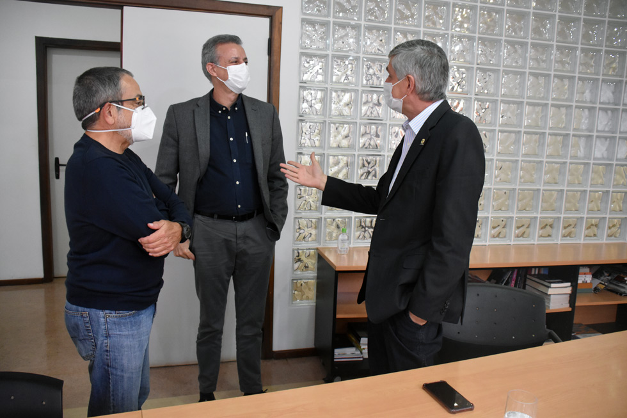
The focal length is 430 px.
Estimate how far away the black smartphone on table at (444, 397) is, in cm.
110.7
